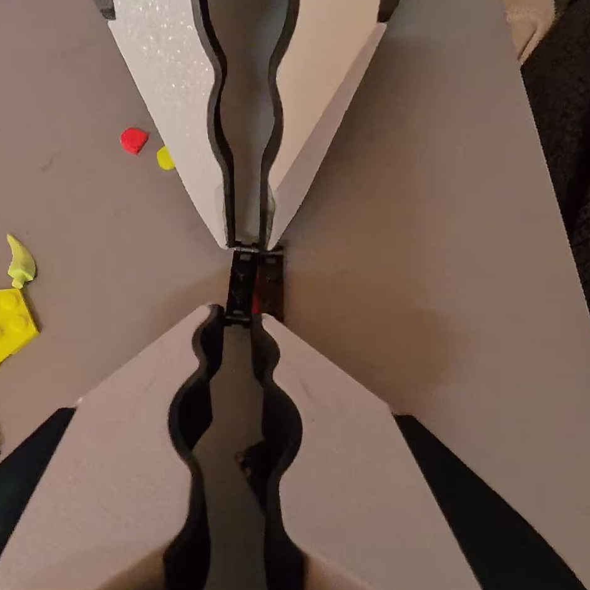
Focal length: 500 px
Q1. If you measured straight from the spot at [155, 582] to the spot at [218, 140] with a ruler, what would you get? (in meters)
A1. 0.110 m

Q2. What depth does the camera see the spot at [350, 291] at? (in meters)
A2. 0.172 m

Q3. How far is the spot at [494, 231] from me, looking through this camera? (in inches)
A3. 7.4 in

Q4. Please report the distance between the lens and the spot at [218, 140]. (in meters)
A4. 0.139 m

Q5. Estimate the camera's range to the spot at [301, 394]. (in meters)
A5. 0.100 m

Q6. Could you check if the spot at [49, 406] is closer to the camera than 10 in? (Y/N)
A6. Y

